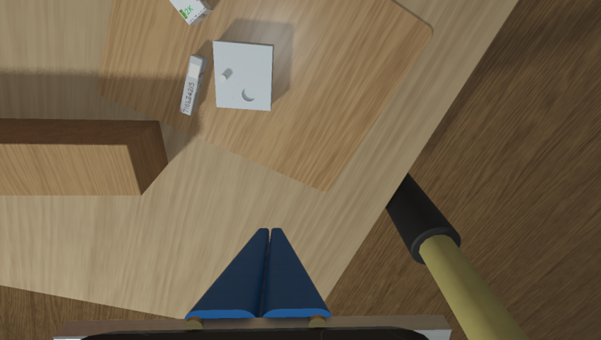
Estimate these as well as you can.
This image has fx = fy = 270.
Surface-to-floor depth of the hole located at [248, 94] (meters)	0.004
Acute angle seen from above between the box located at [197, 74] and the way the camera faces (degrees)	27
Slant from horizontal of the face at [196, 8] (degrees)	0
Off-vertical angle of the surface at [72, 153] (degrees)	90
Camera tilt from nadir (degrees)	28
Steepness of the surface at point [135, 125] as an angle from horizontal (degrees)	90
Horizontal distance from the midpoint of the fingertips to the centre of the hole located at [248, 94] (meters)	0.041
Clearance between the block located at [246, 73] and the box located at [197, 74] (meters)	0.015
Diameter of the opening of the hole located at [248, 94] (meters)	0.017
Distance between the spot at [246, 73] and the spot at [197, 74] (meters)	0.061
